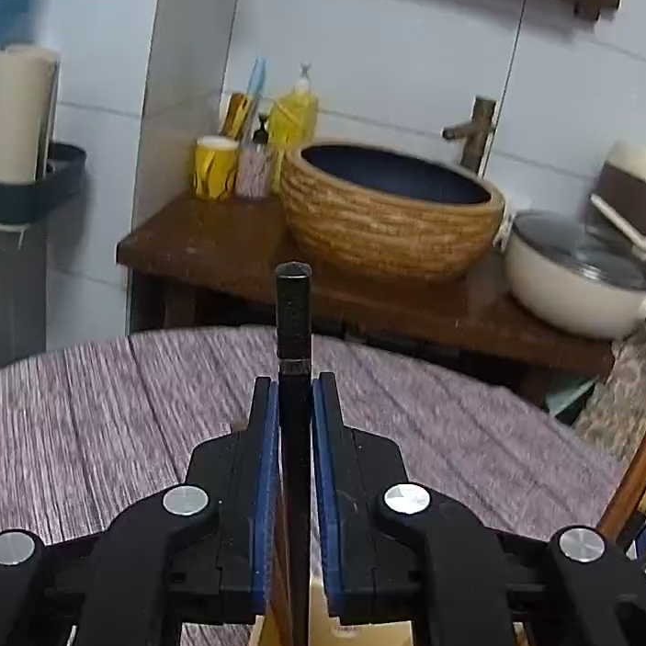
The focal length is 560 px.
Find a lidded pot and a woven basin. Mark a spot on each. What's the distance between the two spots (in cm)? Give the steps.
Lidded pot: at (578, 274), depth ≈ 73.2 cm
Woven basin: at (390, 209), depth ≈ 77.4 cm
Offset in the image plane ≈ 28.7 cm
Depth offset = 77.4 - 73.2 = 4.2 cm
Total distance = sqrt(offset in the image plane^2 + depth offset^2) = sqrt(28.7^2 + 4.2^2) = 29.0 cm
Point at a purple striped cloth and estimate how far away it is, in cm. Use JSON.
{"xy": [128, 439], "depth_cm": 45.4}
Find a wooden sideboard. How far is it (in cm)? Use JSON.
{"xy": [220, 255], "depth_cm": 85.2}
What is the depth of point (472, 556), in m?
0.065
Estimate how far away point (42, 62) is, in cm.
61.2
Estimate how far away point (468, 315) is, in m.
0.804
